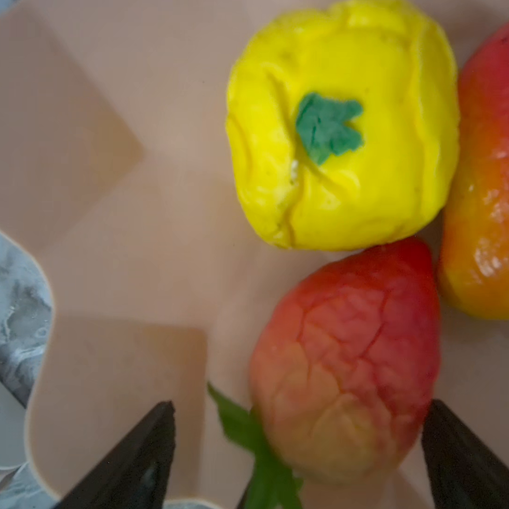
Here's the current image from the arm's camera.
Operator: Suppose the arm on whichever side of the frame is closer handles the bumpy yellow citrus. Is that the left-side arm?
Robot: No.
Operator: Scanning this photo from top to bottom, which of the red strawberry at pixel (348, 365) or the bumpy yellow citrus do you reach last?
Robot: The red strawberry.
